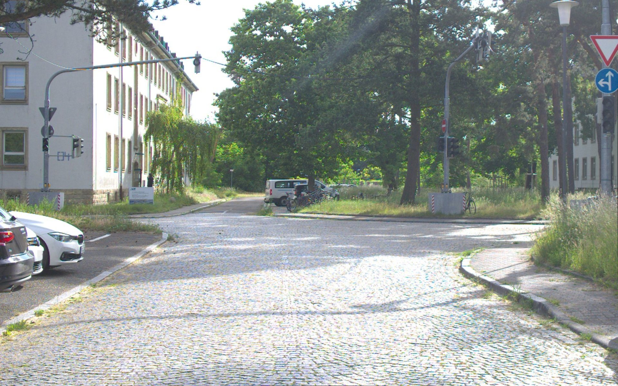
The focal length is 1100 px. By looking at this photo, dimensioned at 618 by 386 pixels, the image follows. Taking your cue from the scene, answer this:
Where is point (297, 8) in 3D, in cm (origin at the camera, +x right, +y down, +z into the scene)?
(-57, -1113, 6856)

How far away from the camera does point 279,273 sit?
18.7 m

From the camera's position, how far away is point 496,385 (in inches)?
342

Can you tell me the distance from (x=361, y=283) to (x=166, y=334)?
6.40 meters

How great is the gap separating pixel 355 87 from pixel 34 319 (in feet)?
135

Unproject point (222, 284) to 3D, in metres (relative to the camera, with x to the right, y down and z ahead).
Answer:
(-1.28, 1.45, 16.78)

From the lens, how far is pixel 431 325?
1223 centimetres

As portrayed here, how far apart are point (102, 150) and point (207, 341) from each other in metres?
48.8

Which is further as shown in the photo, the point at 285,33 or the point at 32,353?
the point at 285,33

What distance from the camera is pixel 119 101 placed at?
64307mm

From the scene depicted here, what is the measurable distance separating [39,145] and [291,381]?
5192 centimetres

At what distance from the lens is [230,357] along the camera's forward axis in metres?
9.62

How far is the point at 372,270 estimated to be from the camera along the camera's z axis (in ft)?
65.3

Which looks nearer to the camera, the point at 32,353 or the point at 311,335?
the point at 32,353

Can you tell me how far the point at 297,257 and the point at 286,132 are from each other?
4377 cm

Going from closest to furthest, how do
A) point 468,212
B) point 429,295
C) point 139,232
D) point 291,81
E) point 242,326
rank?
point 242,326, point 429,295, point 139,232, point 468,212, point 291,81

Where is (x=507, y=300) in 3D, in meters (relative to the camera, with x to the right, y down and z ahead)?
(2.79, 1.55, 15.37)

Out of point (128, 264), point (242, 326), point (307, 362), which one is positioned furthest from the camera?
point (128, 264)

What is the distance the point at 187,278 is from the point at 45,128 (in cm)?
4227

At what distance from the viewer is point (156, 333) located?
11.5 m

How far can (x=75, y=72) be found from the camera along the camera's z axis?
58427 millimetres

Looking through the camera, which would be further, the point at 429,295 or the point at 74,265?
the point at 74,265

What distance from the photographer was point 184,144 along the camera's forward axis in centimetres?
7783
